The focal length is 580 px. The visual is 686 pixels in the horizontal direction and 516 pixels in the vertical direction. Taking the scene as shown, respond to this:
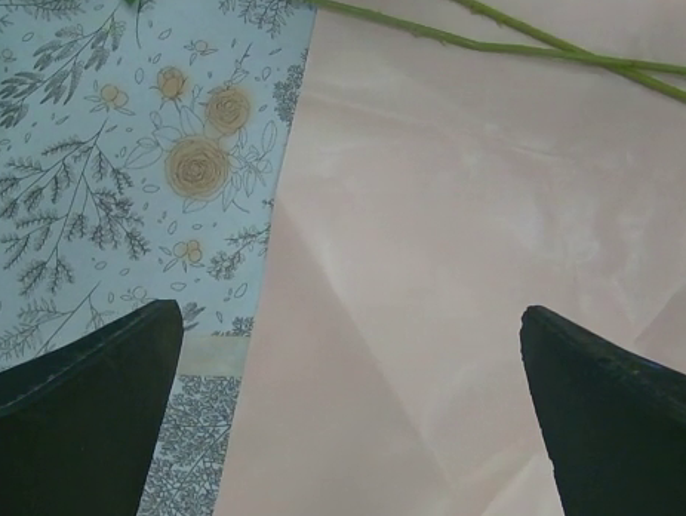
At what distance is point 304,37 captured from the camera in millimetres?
364

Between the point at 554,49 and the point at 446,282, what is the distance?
165 millimetres

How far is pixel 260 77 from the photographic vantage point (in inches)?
14.30

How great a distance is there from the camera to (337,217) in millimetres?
363

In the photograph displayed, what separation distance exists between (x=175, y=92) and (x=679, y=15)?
12.97 inches

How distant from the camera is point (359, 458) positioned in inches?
14.31

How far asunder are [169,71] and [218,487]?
26.0 centimetres

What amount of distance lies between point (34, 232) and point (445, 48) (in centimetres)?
28.1

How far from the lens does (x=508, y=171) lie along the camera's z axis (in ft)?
1.201

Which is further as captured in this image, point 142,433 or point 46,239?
point 46,239

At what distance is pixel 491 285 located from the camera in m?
0.366

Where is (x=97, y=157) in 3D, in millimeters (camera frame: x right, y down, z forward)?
(-153, -62, 361)

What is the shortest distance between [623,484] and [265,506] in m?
0.307

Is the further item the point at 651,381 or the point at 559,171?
the point at 559,171

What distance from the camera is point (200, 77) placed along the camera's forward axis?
362 mm

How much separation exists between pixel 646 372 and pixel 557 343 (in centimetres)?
2.7

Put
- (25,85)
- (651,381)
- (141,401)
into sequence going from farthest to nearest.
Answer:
(25,85)
(141,401)
(651,381)

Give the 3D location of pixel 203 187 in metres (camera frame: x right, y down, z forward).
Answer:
(-0.086, -0.044, 0.363)

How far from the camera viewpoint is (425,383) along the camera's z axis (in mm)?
364

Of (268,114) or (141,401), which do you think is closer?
(141,401)

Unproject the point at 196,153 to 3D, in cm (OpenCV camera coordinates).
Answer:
(-9.1, -6.5, 36.2)

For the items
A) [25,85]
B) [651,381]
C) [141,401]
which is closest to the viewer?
[651,381]

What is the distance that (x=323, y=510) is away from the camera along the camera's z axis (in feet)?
1.191
